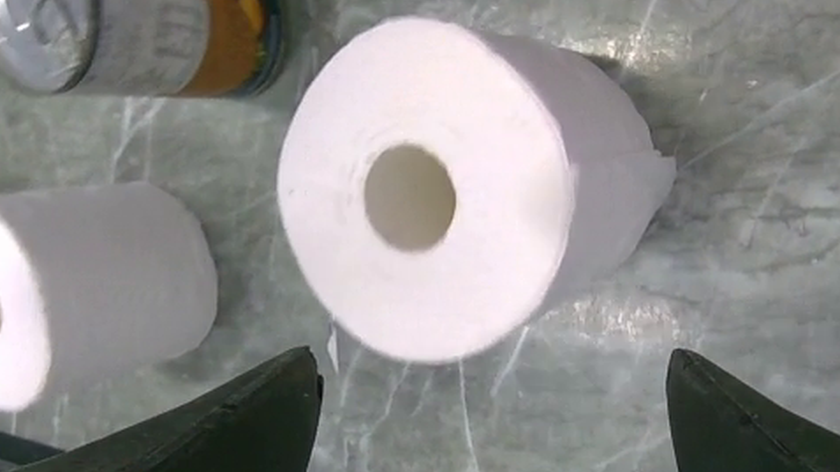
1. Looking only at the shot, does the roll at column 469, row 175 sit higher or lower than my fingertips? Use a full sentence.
In the shot, the roll at column 469, row 175 appears higher than the fingertips.
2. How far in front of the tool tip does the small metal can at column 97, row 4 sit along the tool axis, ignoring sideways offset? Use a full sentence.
The forward offset of the small metal can at column 97, row 4 from the gripper's fingertips along the gripper's axis is 16.3 centimetres.
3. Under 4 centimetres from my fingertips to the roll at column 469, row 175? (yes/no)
no
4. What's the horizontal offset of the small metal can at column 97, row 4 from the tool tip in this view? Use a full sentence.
The sideways correction needed to align the end effector with the small metal can at column 97, row 4 is 15.3 centimetres left.
